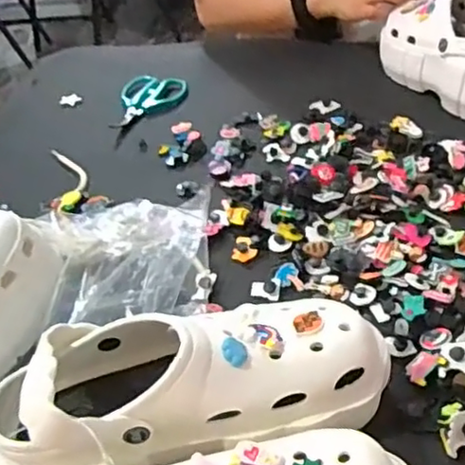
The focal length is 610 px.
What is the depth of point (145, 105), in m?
0.794
